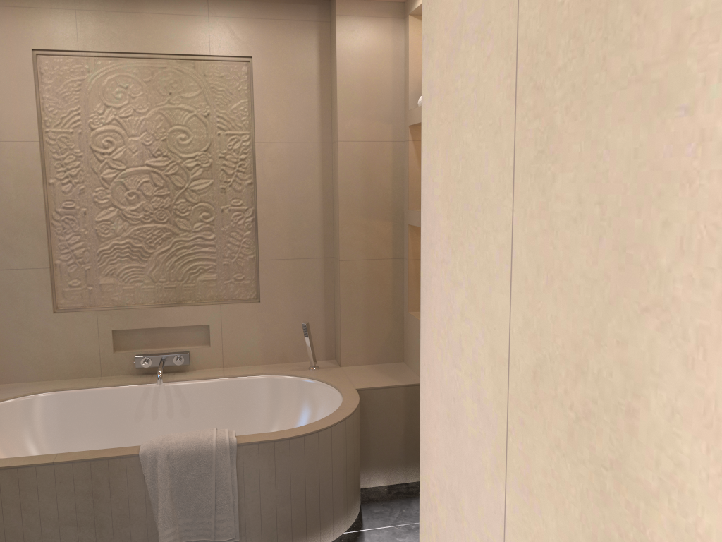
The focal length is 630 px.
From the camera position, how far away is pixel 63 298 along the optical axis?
329 cm

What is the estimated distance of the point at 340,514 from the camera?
2.78 m

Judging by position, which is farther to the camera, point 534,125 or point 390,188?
point 390,188

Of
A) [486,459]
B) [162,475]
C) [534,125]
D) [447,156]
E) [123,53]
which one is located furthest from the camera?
[123,53]

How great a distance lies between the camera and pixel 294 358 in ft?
11.8

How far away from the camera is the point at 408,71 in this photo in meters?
3.28

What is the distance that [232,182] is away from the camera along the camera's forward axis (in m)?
3.40

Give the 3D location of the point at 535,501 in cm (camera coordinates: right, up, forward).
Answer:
(12, -16, 42)

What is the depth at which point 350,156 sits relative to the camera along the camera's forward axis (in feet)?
11.0

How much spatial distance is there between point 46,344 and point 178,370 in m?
0.68

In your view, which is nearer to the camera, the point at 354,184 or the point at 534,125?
the point at 534,125

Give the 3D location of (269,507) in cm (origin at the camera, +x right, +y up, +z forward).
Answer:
(-37, -97, 257)

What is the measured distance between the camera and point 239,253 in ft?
11.4

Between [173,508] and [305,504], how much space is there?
540 mm

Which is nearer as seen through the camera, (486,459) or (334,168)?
(486,459)

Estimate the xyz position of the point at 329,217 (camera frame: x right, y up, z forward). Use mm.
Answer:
(-177, 304, 3522)

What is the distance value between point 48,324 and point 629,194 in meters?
3.45

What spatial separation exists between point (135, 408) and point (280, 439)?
109 cm

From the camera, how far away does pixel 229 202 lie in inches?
134

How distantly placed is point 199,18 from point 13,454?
7.69 feet

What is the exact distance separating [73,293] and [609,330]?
339 cm

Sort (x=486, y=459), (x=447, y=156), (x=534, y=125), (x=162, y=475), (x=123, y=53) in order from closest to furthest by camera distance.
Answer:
(x=534, y=125), (x=486, y=459), (x=447, y=156), (x=162, y=475), (x=123, y=53)

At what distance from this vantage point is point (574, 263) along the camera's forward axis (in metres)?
0.37
